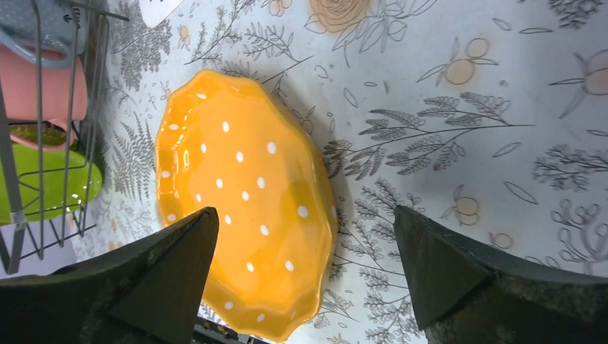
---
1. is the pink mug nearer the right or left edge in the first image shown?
Left
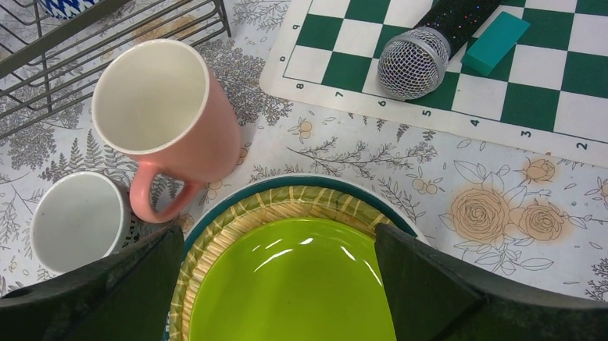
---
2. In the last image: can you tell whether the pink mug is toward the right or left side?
Left
